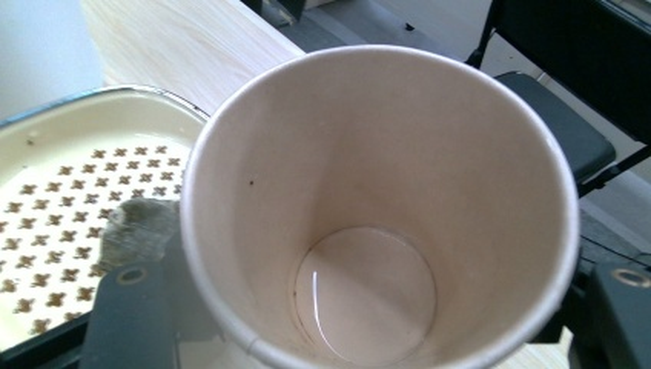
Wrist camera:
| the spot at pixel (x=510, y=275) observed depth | 0.08 m |
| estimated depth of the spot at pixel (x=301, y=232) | 0.15 m |
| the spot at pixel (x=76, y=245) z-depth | 0.16 m |
